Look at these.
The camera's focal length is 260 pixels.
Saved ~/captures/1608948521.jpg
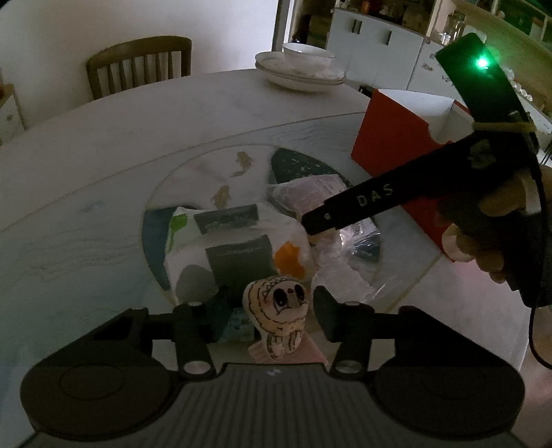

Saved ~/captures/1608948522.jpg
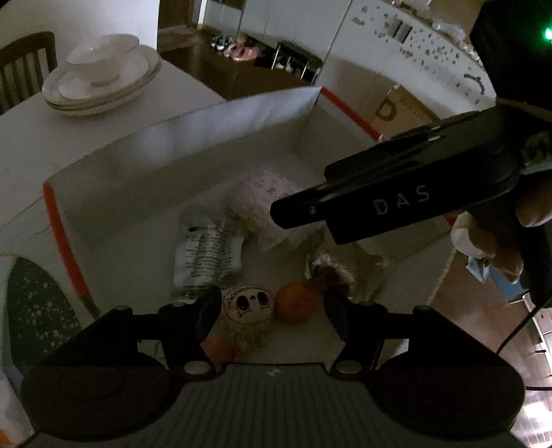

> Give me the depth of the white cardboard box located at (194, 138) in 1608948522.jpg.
19.7 cm
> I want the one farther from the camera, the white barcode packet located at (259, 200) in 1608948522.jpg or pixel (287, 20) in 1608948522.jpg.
pixel (287, 20) in 1608948522.jpg
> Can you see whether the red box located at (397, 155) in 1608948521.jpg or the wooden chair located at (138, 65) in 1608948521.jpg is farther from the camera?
the wooden chair
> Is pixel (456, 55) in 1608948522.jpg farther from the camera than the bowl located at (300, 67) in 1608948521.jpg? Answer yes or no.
yes
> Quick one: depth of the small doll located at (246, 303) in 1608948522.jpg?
19.4 cm
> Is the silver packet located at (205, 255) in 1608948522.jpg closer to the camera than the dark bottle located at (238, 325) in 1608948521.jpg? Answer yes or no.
no
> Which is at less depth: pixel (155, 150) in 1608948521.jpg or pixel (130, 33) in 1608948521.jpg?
pixel (155, 150) in 1608948521.jpg
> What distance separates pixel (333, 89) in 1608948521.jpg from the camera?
53.6 cm
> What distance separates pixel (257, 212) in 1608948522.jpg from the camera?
21.7 cm
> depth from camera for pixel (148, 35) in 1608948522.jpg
81.6 cm
